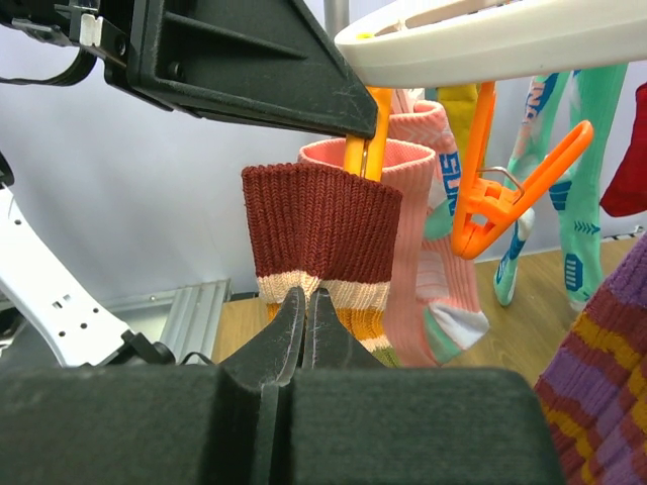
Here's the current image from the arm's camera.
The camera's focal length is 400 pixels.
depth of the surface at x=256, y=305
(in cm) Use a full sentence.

The distance from the camera to the surface at x=256, y=305 is 64.4 cm.

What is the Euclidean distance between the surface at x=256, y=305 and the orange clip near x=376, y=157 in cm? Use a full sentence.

The distance of the surface at x=256, y=305 from the orange clip near x=376, y=157 is about 52.5 cm.

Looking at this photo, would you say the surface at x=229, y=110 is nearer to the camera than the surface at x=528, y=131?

Yes.

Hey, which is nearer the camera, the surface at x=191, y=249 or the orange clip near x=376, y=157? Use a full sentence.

Of the surface at x=191, y=249 and the orange clip near x=376, y=157, the camera is closer to the orange clip near x=376, y=157.

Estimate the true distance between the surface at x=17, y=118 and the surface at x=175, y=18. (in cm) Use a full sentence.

The surface at x=17, y=118 and the surface at x=175, y=18 are 54.1 cm apart.

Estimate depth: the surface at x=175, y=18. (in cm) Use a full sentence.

The image puts the surface at x=175, y=18 at a depth of 12.7 cm.

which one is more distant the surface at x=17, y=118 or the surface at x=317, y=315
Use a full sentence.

From the camera's viewpoint, the farther of the surface at x=17, y=118 and the surface at x=317, y=315 is the surface at x=17, y=118.

